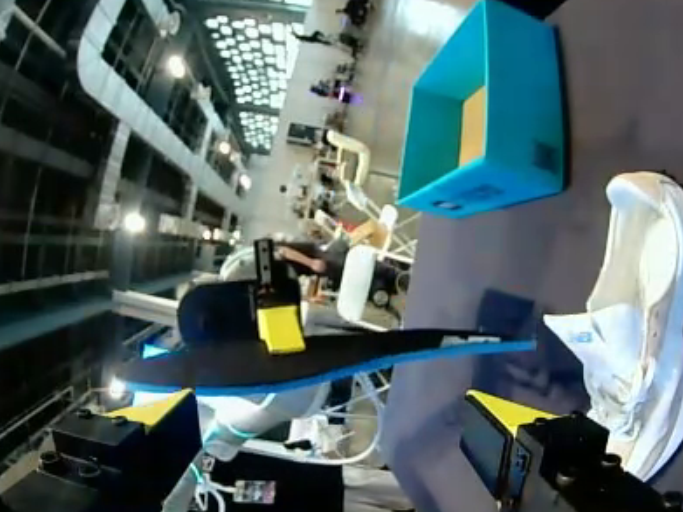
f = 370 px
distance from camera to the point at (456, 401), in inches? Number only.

24.9

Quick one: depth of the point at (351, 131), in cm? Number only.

686.6

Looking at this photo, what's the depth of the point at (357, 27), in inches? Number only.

250.3

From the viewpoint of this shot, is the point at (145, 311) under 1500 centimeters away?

Yes

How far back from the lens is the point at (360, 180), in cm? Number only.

312.1

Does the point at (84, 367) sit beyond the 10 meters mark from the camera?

No

